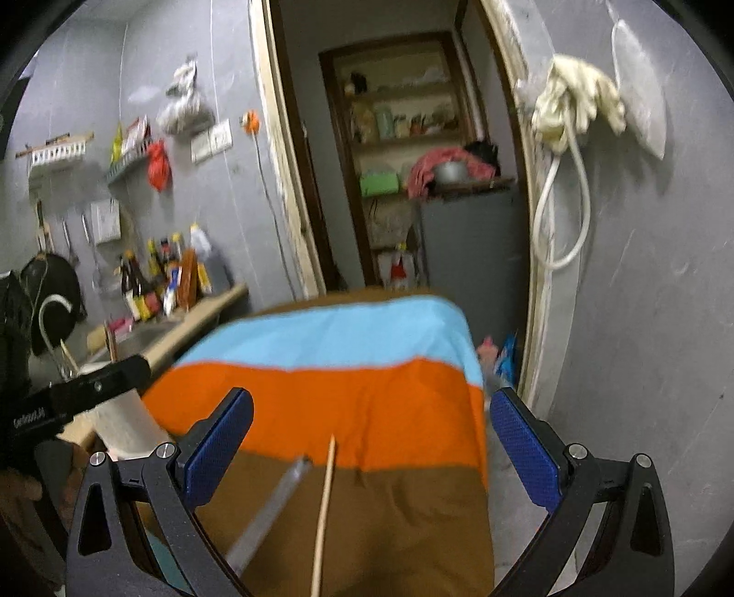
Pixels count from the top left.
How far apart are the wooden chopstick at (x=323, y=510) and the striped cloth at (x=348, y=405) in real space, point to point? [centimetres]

14.0 cm

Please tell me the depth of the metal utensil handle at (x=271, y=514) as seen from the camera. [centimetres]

19.4 cm

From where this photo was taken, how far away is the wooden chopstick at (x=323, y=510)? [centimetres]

19.7 cm

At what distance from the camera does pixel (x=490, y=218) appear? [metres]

1.021 m

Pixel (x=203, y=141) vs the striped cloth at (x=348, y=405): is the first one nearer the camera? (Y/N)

N

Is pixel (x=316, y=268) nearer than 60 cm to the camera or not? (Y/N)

N

